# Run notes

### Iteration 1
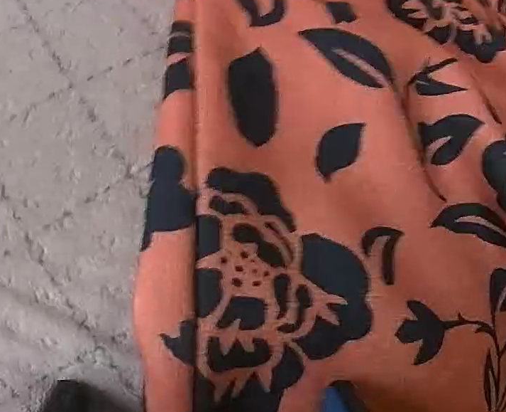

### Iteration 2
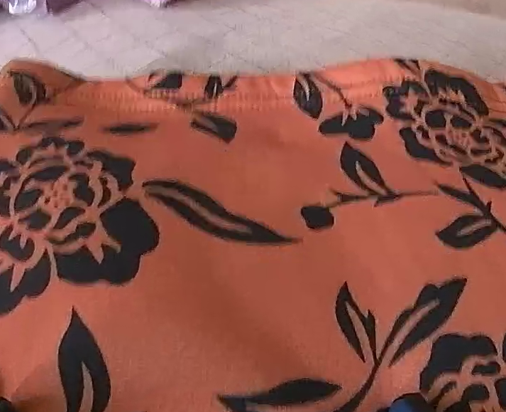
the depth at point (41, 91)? 179mm.
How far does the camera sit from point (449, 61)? 280mm.
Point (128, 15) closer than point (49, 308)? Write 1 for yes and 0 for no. 0
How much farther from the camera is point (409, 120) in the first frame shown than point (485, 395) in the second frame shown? 40mm.
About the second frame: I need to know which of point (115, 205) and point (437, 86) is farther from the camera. Point (437, 86).
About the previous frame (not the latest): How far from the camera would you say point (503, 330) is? 121mm.
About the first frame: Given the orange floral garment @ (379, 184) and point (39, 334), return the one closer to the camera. Point (39, 334).
